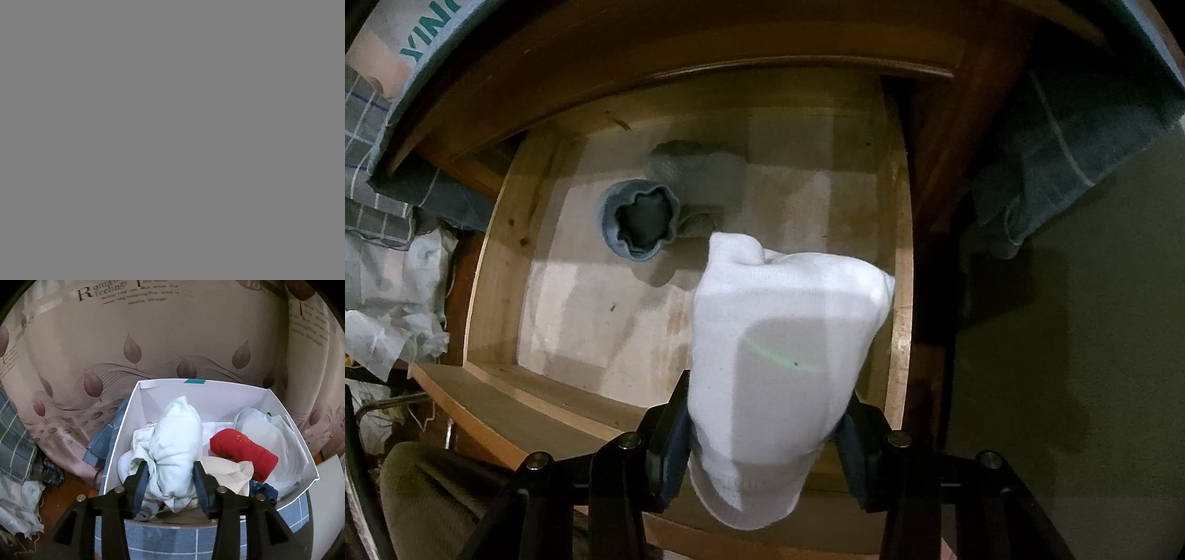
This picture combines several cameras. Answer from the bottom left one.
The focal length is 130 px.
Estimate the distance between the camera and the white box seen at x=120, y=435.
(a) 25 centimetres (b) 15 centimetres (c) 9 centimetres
(b) 15 centimetres

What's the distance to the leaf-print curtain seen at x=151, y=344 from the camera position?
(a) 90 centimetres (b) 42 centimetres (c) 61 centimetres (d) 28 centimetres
(d) 28 centimetres

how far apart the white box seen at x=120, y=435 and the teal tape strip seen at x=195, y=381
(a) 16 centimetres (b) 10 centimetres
(a) 16 centimetres

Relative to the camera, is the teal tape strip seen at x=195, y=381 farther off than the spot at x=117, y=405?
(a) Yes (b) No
(b) No

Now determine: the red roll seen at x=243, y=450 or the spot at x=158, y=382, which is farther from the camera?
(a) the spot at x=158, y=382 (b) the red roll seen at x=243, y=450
(a) the spot at x=158, y=382

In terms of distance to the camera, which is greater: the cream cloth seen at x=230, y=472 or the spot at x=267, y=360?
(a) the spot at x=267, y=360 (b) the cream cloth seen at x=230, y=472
(a) the spot at x=267, y=360

